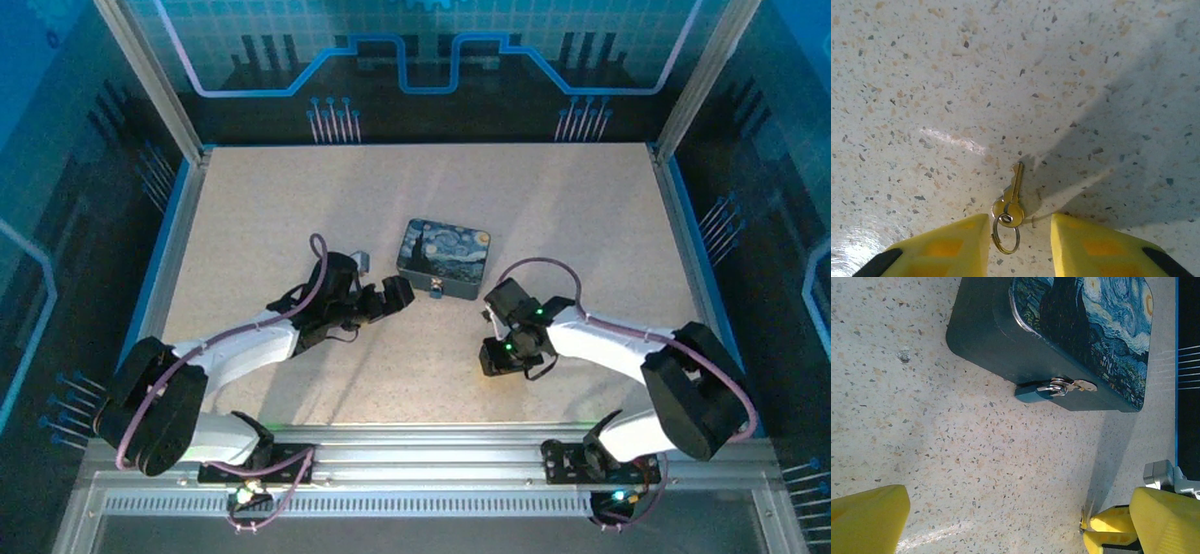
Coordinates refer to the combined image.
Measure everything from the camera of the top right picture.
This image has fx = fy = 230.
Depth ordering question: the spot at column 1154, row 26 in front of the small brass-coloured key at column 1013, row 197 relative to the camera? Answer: Yes.
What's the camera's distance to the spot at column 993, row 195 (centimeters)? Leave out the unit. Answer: 9.5
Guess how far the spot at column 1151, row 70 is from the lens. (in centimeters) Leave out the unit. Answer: 6.7
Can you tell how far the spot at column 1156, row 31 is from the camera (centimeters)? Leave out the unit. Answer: 6.4
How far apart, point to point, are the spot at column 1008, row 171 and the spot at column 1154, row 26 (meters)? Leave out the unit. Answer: 0.067
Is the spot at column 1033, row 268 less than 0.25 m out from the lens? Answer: Yes.
